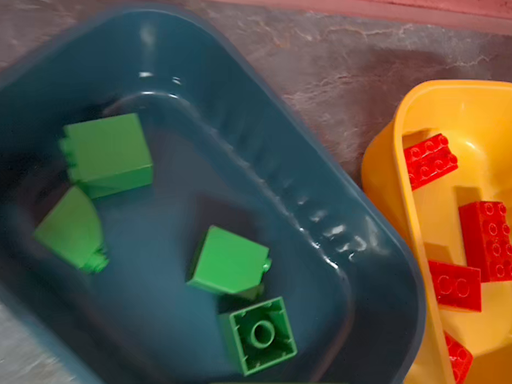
Input: Horizontally in the photo, is the path from the red oblong plastic brick at pixel (x=485, y=230) to the dark teal oblong plastic tub at pixel (x=246, y=174) to the right or to the left? Return JSON.
Output: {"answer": "left"}
Input: Is the red oblong plastic brick at pixel (x=485, y=230) over 10 millimetres wide? Return JSON.
Output: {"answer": true}
